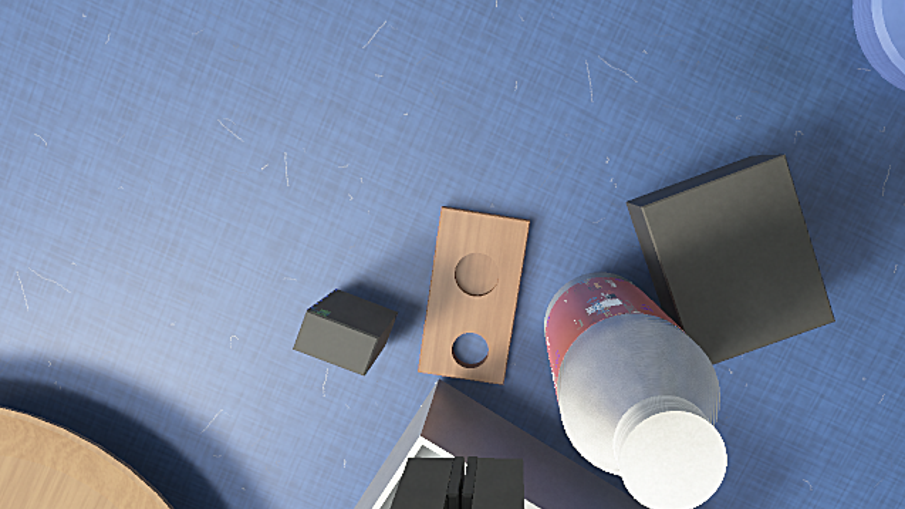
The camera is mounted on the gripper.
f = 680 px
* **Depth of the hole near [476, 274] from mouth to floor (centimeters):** 0.5 centimetres
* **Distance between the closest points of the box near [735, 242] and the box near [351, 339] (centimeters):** 12.7 centimetres
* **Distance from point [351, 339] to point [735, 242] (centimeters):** 17.4 centimetres
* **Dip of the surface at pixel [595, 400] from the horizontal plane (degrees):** 65 deg
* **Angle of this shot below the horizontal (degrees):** 81 deg
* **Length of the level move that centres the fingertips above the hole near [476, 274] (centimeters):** 2.3 centimetres
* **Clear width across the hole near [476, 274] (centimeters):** 2.2 centimetres
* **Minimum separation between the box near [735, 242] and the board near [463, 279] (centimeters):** 4.9 centimetres
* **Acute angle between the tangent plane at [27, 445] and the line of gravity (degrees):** 68 deg
